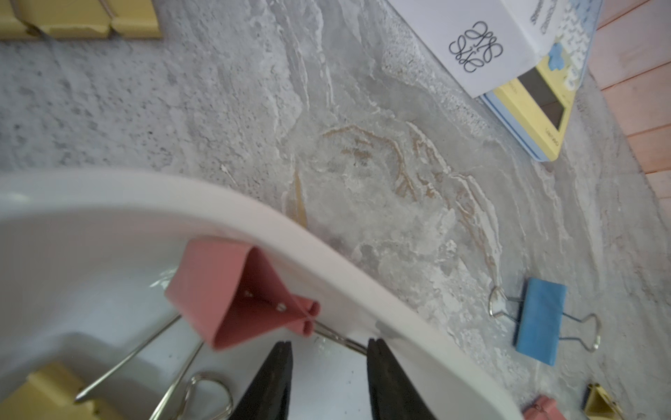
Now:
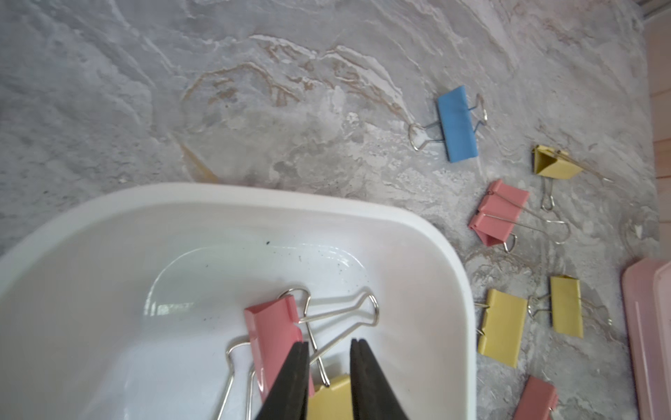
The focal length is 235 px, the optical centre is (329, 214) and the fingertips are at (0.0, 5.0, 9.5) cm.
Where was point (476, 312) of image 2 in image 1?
out of view
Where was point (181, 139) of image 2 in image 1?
[299, 167]
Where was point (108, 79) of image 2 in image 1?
[276, 77]
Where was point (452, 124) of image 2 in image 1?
[537, 314]
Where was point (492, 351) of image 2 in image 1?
out of view
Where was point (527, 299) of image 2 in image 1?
out of view
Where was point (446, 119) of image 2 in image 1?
[530, 304]
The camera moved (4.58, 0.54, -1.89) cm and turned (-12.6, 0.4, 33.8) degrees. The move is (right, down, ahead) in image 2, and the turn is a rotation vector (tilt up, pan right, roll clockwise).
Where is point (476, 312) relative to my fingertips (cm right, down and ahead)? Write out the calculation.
Match in image 1: out of view, so can't triangulate
Depth: about 19.3 cm
Right of the camera: about 12.1 cm
Down from the camera: about 7.5 cm
Offset = (right, down, depth) - fingertips = (12.1, 7.5, 19.3) - (0.0, 5.0, 9.5) = (12.1, 2.5, 9.8) cm
Between the fingers? no
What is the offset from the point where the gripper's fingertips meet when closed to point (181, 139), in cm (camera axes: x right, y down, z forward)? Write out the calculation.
Match in image 1: (299, 167)
Lens distortion: small
Without the rotation = (299, 167) rotated by (12.6, -0.4, -33.8) degrees = (258, 140)
Shift in x = 258 - 181 = 77 px
Pixels from centre = 258 - 329 = -71 px
Depth = (focal length * move right - pixels from centre * move ahead) / shift = (235 * 4.58 - (-71) * (-1.89)) / 77 = (1076.3 - 134.19) / 77 = 942.11 / 77 = 12.2 cm
Right of the camera: about -7.6 cm
Down from the camera: about -3.7 cm
Offset = (right, down, depth) - fingertips = (-7.6, -3.7, 12.2) - (0.0, 5.0, 9.5) = (-7.6, -8.7, 2.7) cm
Between the fingers? no
